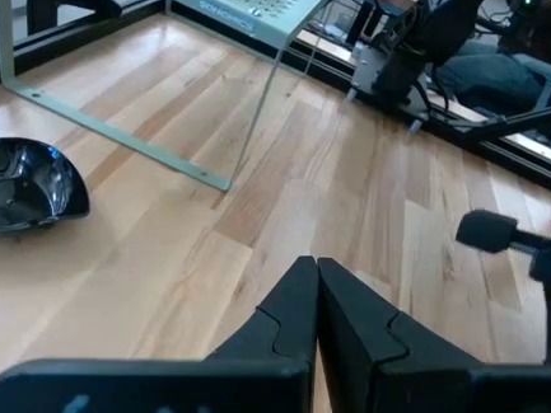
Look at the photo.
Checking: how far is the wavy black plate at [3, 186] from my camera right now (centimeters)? Approximately 28.7 centimeters
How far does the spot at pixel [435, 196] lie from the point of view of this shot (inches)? Approximately 19.5 inches
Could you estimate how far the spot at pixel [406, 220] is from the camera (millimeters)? Approximately 437 millimeters
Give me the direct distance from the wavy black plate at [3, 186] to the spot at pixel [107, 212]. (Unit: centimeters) Approximately 7.0 centimeters
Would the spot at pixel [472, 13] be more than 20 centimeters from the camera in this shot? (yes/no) Yes
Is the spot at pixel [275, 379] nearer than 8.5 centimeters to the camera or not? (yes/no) Yes
